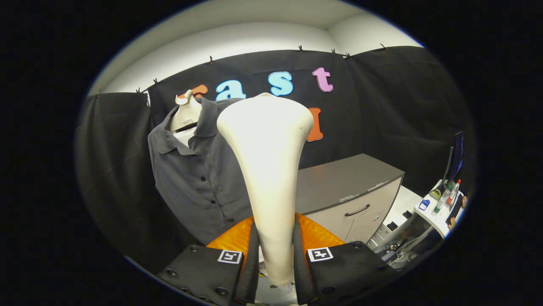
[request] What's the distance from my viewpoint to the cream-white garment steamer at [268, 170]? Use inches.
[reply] 4.2 inches
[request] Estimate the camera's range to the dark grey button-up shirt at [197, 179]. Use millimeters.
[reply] 411 millimeters
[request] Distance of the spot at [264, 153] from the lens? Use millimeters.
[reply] 107 millimeters
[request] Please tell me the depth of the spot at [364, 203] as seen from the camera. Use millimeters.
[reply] 405 millimeters
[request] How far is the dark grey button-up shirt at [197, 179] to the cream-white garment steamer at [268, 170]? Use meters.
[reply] 0.413 meters
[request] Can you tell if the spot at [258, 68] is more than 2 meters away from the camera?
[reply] nope
